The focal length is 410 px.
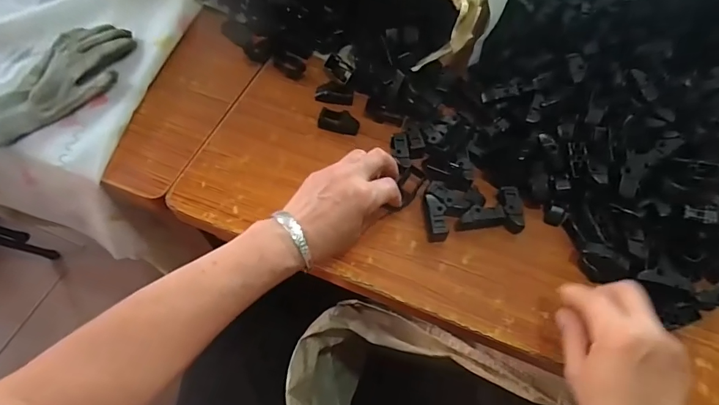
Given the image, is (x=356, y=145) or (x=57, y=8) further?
(x=57, y=8)

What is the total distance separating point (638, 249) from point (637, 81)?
201mm

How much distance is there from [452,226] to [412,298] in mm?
94

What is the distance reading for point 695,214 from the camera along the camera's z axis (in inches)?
16.20

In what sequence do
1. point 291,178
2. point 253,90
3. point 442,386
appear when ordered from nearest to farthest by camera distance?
point 291,178 < point 253,90 < point 442,386

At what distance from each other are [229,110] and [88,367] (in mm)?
344

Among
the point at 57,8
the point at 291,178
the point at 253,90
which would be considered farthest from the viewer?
the point at 57,8

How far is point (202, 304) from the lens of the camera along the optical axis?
32.3 cm

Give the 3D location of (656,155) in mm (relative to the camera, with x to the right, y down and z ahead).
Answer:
(315, -50, 436)

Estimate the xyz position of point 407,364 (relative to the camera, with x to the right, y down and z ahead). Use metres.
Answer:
(0.097, 0.325, 0.830)

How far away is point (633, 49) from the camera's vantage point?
1.627 feet

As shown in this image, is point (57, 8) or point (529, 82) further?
point (57, 8)

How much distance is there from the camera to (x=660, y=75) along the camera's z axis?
47.4 cm

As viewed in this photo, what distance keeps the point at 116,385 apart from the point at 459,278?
0.308 meters

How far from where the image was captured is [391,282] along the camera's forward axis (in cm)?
42.3

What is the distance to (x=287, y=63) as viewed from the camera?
21.75 inches

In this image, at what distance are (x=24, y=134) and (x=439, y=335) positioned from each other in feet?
1.802

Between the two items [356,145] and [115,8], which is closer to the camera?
[356,145]

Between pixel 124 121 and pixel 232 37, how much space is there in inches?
7.27

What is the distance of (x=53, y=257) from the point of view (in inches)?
40.42

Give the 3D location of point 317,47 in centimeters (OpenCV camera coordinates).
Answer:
(-5.8, -21.5, 57.3)

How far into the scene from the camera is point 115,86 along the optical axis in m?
0.526

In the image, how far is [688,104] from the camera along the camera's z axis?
46.3cm
